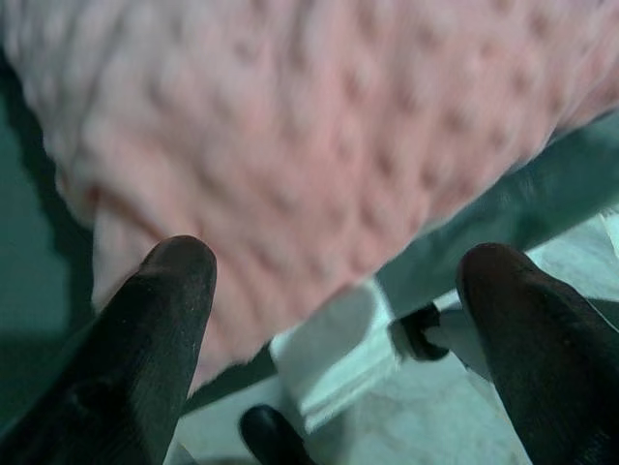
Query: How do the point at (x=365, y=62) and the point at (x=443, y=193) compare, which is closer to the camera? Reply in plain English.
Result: I'd say the point at (x=365, y=62).
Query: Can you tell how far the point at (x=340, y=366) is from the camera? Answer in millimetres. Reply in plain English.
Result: Depth: 185 millimetres.
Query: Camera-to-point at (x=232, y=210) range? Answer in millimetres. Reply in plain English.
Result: 108 millimetres, roughly.
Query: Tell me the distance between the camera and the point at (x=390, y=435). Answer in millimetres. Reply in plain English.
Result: Somewhere near 667 millimetres.
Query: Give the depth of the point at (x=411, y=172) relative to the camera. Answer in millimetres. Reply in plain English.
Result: It's roughly 122 millimetres from the lens.
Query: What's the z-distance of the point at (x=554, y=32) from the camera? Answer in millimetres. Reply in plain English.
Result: 124 millimetres or so.
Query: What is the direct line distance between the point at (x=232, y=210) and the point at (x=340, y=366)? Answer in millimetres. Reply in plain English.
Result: Roughly 110 millimetres in a straight line.
